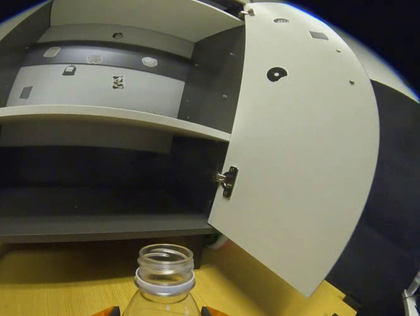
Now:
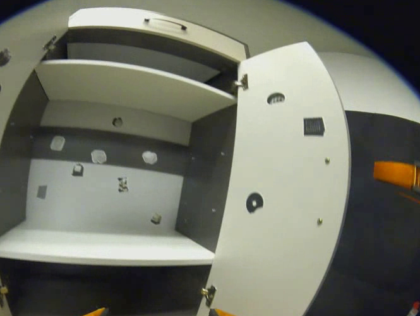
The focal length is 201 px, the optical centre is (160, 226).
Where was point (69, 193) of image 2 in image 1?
[56, 91]
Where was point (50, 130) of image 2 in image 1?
[46, 44]
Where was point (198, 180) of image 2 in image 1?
[201, 87]
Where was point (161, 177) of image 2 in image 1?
[161, 79]
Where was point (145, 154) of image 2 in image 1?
[145, 59]
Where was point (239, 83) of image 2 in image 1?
[245, 12]
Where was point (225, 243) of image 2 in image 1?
[245, 114]
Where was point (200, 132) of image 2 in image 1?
[203, 50]
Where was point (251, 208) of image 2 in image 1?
[273, 78]
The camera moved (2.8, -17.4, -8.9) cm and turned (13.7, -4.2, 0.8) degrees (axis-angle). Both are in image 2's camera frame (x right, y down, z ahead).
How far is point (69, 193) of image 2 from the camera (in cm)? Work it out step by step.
Same point in image 1: (56, 91)
Lens distortion: too large to triangulate
Depth by eye ≈ 54.2 cm
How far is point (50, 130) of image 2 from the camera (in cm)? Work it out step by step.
Same point in image 1: (46, 44)
Lens distortion: too large to triangulate
Depth by eye ≈ 47.2 cm
